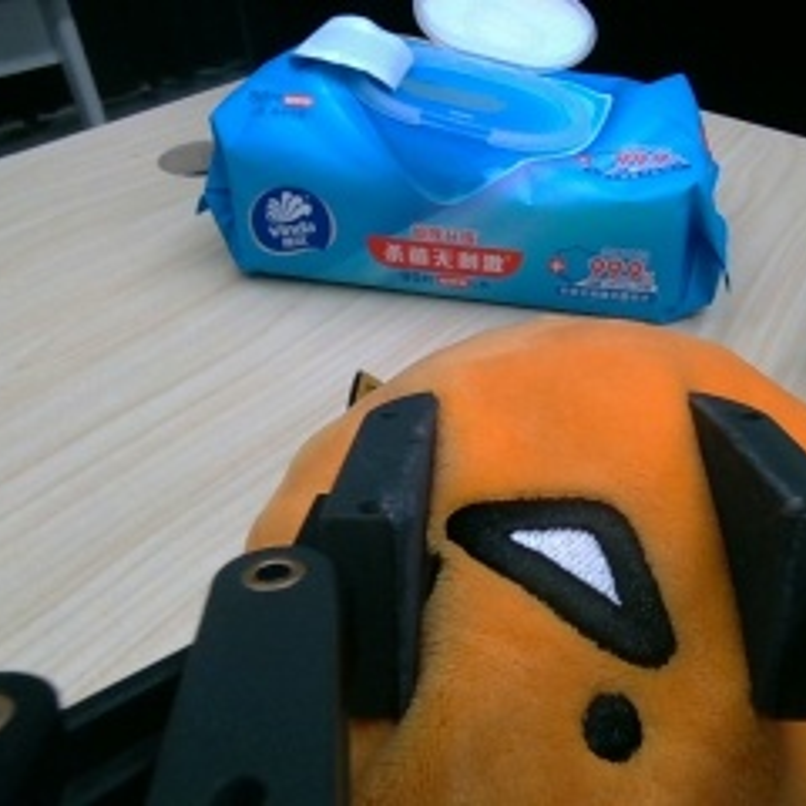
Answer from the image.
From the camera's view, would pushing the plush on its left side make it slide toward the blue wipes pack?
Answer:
no
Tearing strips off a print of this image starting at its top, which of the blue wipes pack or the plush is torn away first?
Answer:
the blue wipes pack
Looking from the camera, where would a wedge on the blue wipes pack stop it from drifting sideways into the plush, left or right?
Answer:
right
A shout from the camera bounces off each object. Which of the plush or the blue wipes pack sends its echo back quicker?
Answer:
the plush
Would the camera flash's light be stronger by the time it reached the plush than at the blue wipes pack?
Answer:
yes
